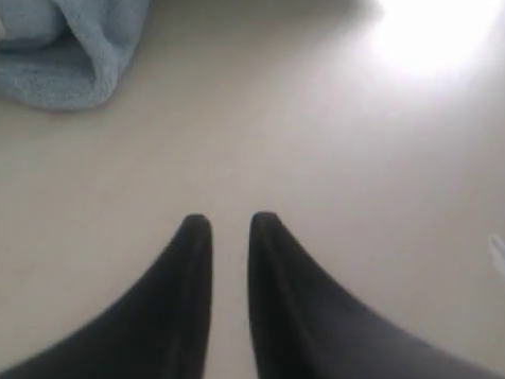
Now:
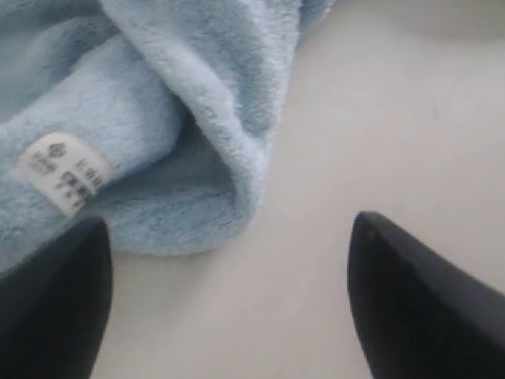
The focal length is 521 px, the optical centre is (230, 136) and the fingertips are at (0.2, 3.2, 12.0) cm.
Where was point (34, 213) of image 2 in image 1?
out of view
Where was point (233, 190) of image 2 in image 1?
[93, 73]
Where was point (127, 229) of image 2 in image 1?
[10, 77]
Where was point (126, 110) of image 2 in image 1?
out of view
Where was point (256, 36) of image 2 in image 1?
out of view
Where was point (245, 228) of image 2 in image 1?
[99, 101]
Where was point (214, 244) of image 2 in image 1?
[74, 106]
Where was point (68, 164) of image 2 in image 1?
out of view
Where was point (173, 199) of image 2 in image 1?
[49, 68]
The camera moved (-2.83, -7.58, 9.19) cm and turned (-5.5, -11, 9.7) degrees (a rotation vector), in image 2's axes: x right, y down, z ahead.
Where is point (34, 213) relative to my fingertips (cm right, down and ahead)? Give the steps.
Same point in image 1: out of view, so can't triangulate
Depth: about 17.2 cm
Right of the camera = (x - centre x) * depth / focal length = (34 - 230) * 17.2 / 521 = -6.5 cm
Down from the camera = (y - centre y) * depth / focal length = (213 - 136) * 17.2 / 521 = 2.5 cm
From the fingertips = (right, down, depth) - fingertips = (-6.5, 2.5, 17.2) - (0.2, 3.2, 12.0) = (-6.7, -0.7, 5.2) cm
Between the fingers? no
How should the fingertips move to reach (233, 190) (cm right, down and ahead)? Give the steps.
Same point in image 1: (93, 73)
Lens distortion: small
Without the rotation = (93, 73) rotated by (5.5, 11, -9.7) degrees = (182, 40)
Disparity in y = 40 - 190 = -150 px
Pixels from centre = 40 - 136 = -96 px
Depth = (focal length * move down - pixels from centre * move ahead) / disparity = (521 * (-7.58) - (-96) * 9.19) / (-150) = (-3949.18 - (-882.24)) / (-150) = -3066.94 / (-150) = 20.4 cm
Right of the camera = (x - centre x) * depth / focal length = (233 - 230) * 20.4 / 521 = 0.1 cm
Down from the camera = (y - centre y) * depth / focal length = (190 - 136) * 20.4 / 521 = 2.1 cm
From the fingertips = (right, down, depth) - fingertips = (0.1, 2.1, 20.4) - (0.2, 3.2, 12.0) = (-0.1, -1.1, 8.4) cm
Between the fingers? no
